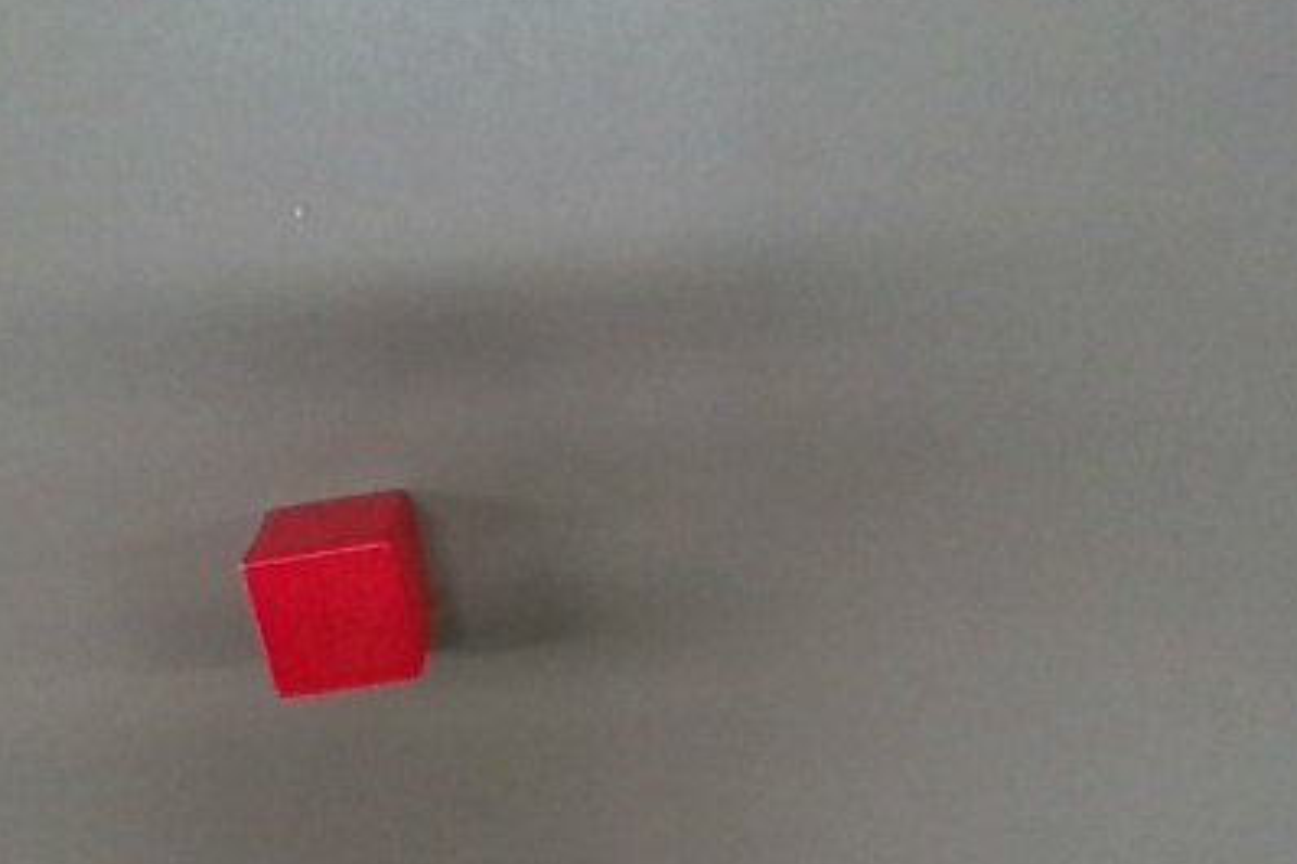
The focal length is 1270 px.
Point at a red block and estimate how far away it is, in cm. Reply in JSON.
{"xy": [337, 572], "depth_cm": 38.4}
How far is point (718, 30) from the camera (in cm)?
36.5
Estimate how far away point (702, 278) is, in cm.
39.4
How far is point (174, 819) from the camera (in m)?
0.481
